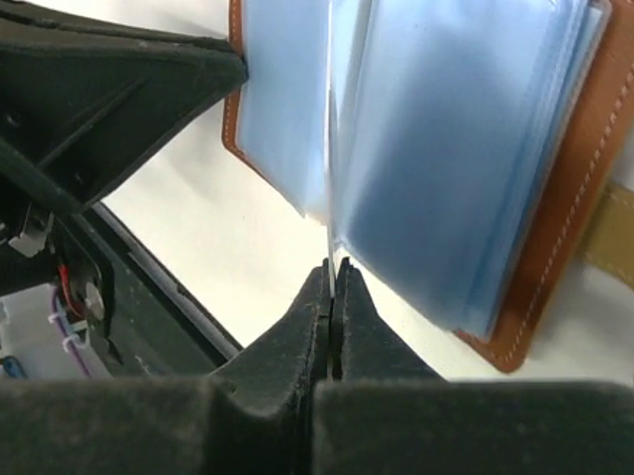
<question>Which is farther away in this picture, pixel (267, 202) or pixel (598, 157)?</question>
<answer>Looks like pixel (267, 202).</answer>
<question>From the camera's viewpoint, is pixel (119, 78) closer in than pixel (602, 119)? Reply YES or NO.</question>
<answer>NO</answer>
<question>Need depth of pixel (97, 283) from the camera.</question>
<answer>Maybe 42.1 cm.</answer>
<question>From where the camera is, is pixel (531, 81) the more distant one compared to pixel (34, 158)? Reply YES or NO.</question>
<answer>NO</answer>
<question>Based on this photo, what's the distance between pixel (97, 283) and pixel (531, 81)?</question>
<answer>It comes to 36.7 cm.</answer>
